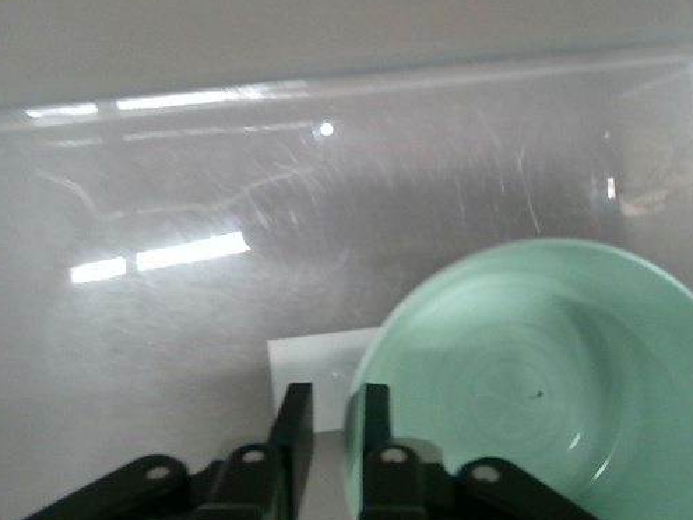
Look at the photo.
**In 3D, how far are the fingertips from the white label?**
approximately 3.8cm

